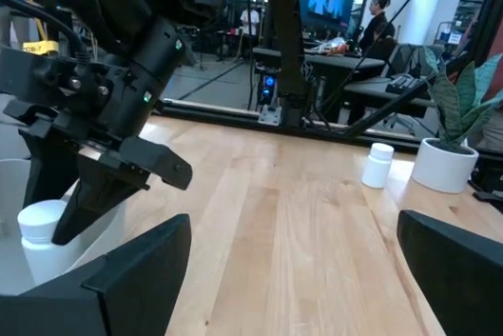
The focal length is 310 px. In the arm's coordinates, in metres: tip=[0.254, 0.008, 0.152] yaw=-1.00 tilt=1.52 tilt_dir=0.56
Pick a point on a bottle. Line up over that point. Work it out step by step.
Bottle: pixel (46, 232)
Where the gripper would land: below the picture
Offset right in the picture ~ -0.166 m
Offset up in the picture ~ 0.101 m
Picture right, in the arm's axes = (cos(yaw), sin(yaw)) = (cos(-1.00), sin(-1.00)) = (0.540, -0.841)
Picture up, in the arm's axes = (-sin(yaw), cos(yaw)) = (0.841, 0.540)
Move = offset right * picture right + offset up * picture up = -0.166 * (0.540, -0.841) + 0.101 * (0.841, 0.540) = (-0.005, 0.194) m
Goal = tip + move = (0.254, 0.008) + (-0.005, 0.194) = (0.249, 0.202) m
Length of the move = sqrt((-0.005)**2 + 0.194**2) = 0.194 m
Lined up already (within 0.02 m)? 0.194 >= 0.02, so no
